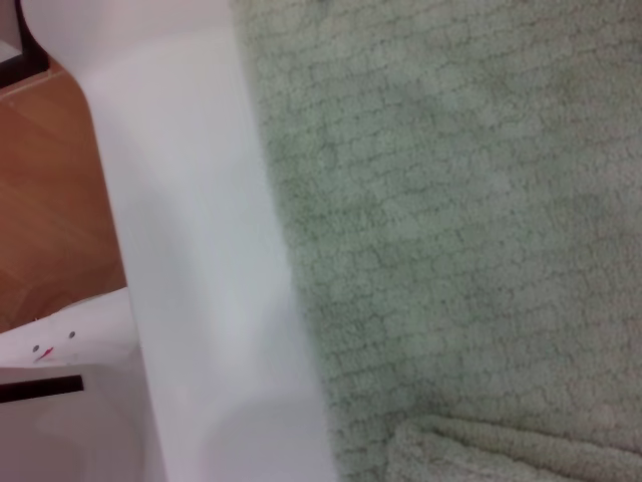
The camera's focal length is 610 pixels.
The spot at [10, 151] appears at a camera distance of 116.8 cm.
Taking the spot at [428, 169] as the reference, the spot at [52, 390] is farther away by 35.1 cm.
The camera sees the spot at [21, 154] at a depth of 116.2 cm.
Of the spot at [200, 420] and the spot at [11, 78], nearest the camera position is the spot at [200, 420].
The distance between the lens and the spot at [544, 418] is 20.9 cm.
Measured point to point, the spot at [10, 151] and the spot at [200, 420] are 110.7 cm apart.
